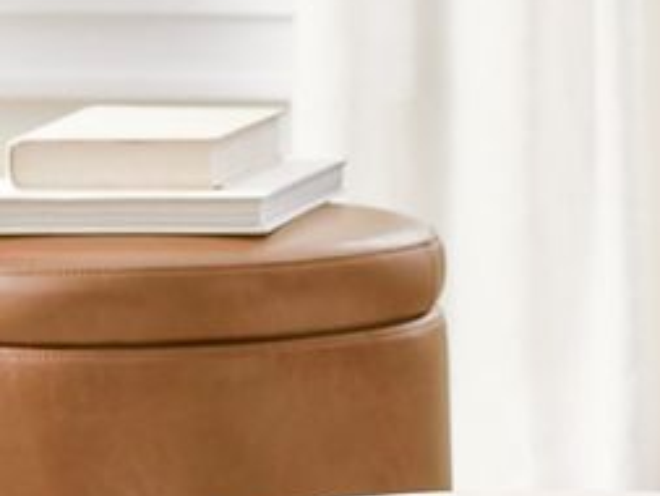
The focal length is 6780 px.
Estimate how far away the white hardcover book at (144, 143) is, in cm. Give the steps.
Edges: (8, 149), (285, 150)
Actual size ≈ 22.2 cm
Size in pixels = √((285 − 8)² + (150 − 149)²) = 277 px
Depth = focal length × actual size ÷ size in pixels = 6780 × 22.2 ÷ 277 = 543.4 cm
